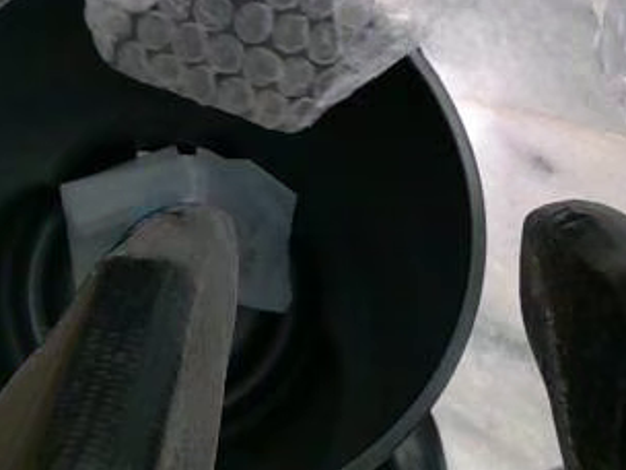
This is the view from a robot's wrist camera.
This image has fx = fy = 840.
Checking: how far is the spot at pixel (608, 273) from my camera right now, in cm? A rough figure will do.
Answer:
approx. 8 cm
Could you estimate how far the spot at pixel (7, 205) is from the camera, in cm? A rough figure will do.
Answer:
approx. 54 cm
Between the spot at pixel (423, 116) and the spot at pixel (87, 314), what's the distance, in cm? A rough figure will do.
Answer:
approx. 39 cm
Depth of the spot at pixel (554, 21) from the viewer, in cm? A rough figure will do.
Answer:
approx. 79 cm
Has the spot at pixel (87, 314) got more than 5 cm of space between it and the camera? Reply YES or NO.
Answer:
YES
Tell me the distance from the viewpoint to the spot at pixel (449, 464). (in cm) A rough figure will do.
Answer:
approx. 67 cm
